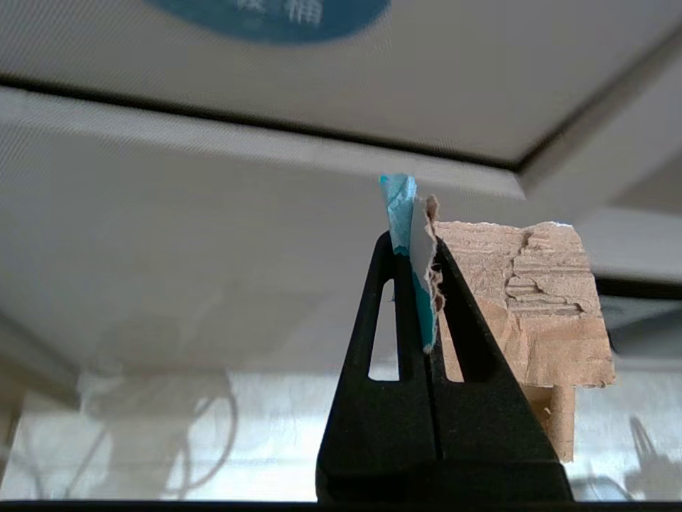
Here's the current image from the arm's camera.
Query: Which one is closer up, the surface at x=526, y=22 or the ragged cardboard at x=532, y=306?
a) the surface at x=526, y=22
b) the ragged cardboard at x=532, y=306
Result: b
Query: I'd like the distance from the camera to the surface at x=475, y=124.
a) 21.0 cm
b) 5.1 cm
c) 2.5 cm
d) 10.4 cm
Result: a
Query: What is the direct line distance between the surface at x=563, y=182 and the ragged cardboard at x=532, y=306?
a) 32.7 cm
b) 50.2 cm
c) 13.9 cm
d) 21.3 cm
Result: c
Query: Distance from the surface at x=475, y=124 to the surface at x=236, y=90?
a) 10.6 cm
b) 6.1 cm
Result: a
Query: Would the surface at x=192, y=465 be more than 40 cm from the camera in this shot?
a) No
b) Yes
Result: b
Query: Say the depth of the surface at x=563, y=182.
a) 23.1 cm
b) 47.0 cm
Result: a
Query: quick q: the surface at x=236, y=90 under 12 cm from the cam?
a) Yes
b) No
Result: b
